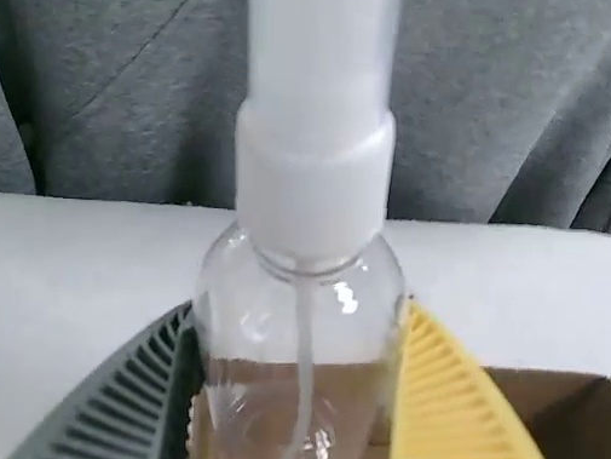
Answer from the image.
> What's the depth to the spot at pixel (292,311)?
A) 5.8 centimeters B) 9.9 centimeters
B
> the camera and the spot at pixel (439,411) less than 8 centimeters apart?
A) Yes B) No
B
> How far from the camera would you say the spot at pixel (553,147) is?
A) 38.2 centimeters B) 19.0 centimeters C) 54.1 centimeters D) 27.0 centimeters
A
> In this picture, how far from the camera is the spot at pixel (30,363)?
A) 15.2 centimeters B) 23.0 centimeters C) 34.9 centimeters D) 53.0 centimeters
B
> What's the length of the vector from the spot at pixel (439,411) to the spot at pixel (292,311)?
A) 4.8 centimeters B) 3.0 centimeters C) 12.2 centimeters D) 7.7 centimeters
B
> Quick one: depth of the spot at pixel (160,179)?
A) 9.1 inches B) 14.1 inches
B
